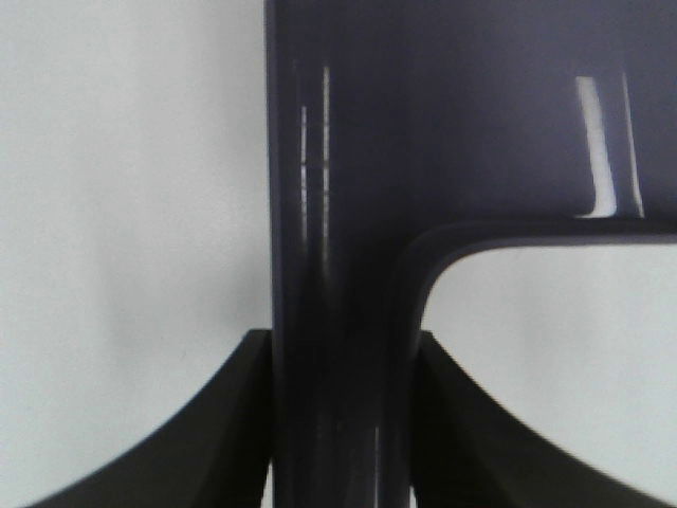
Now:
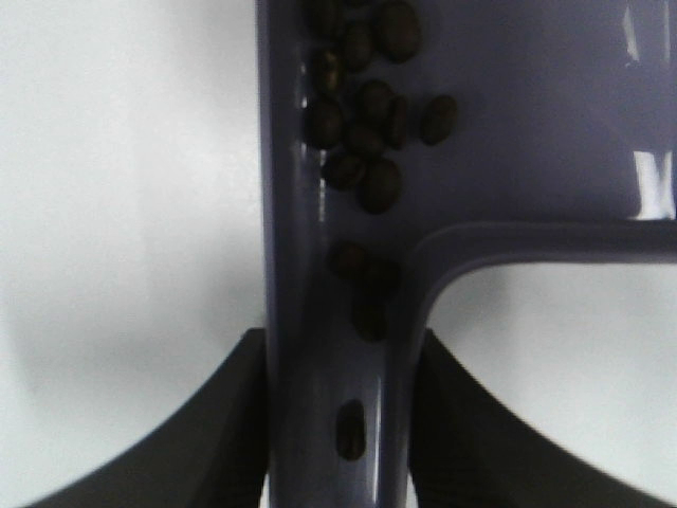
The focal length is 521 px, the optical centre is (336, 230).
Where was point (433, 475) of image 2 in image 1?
on the gripper
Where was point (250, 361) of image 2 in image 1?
on the gripper
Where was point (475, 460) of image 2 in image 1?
on the gripper
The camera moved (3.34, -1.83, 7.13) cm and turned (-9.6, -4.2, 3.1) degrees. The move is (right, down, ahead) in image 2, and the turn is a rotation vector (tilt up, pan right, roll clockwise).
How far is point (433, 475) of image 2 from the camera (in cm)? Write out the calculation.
In image 1: it moves with the camera, so can't triangulate
Estimated depth ≈ 9.7 cm
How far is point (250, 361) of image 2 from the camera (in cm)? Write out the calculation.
In image 1: it moves with the camera, so can't triangulate
Estimated depth ≈ 10.0 cm
